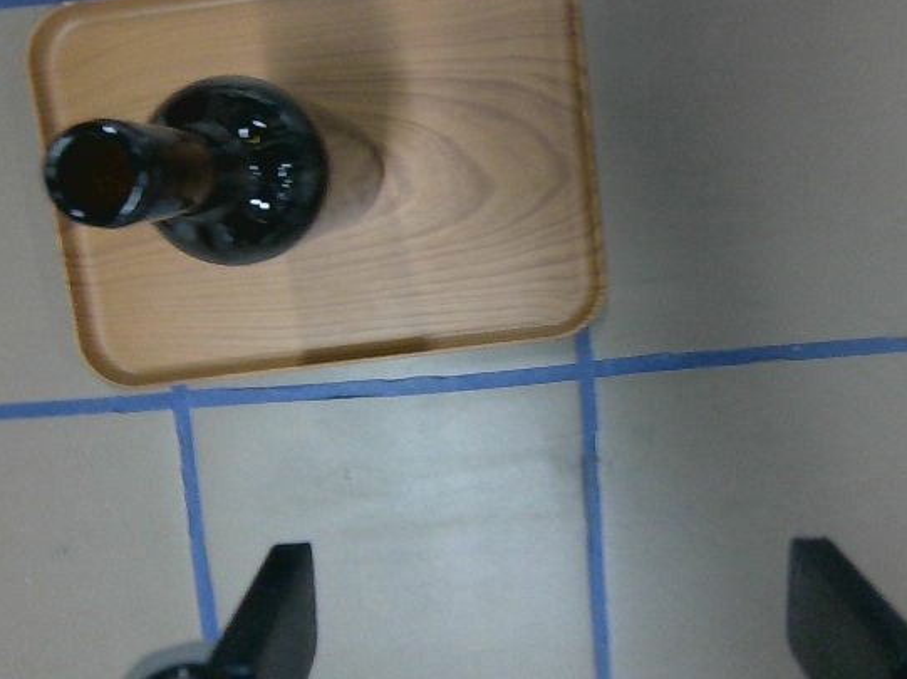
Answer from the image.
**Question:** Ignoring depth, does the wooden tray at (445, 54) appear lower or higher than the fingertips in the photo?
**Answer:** Higher

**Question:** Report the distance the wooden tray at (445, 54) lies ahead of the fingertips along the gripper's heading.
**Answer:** 29.6 cm

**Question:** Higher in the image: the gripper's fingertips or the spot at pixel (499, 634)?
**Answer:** The gripper's fingertips

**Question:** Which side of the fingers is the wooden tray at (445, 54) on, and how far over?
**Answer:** Left: 3.6 cm

